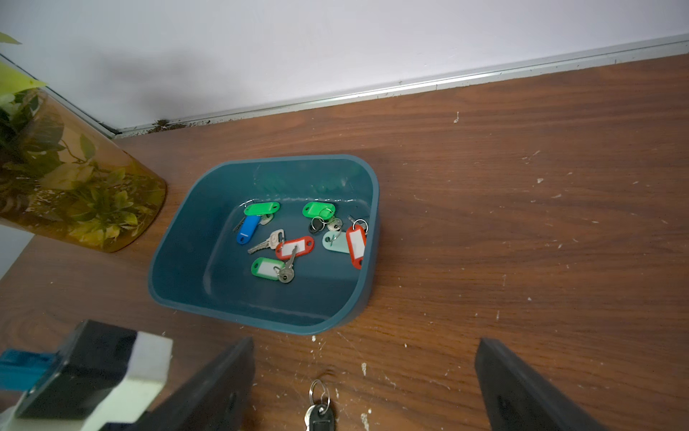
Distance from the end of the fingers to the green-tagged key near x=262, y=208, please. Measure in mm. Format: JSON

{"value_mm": 285}

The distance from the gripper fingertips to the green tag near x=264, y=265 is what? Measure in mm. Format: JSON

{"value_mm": 234}

